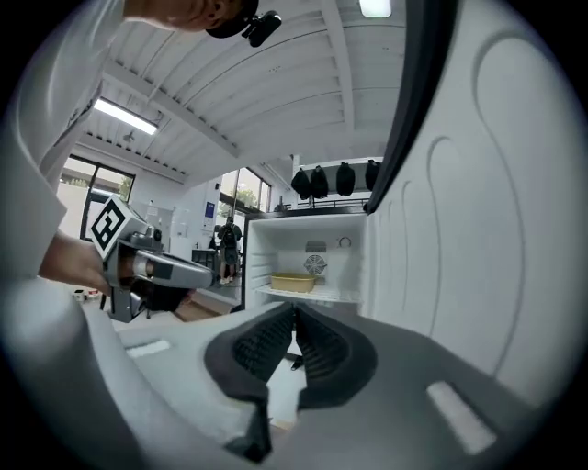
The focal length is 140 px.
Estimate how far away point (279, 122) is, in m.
1.746
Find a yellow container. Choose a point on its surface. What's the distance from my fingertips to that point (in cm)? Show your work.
Where the fingertips would meet: pixel (285, 298), depth ≈ 10.7 cm
Yellow container: pixel (292, 283), depth ≈ 46.2 cm
Forward = object depth − fingertip depth = 46.2 − 10.7 = 35.5 cm
Right of the fingertips ≈ 0.2 cm
Down from the fingertips ≈ 11.8 cm
Straight-line distance = √(forward² + right² + down²) = √(35.5² + 0.2² + 11.8²) = 37.4 cm
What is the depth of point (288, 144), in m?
2.035
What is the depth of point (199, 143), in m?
1.971
